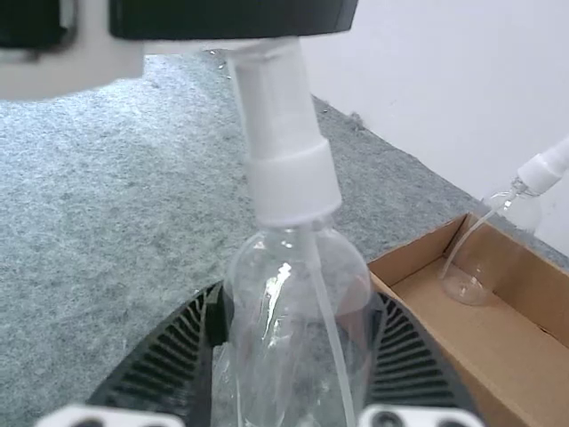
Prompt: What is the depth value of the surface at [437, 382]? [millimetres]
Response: ~84 mm

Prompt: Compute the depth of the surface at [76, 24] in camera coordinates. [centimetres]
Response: ~6.3 cm

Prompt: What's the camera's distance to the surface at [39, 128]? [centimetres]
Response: ~37.6 cm

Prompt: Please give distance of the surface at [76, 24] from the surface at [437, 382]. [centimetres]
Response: ~9.4 cm

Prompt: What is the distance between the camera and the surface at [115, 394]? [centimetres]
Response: ~7.9 cm

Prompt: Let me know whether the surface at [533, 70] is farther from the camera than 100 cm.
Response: no

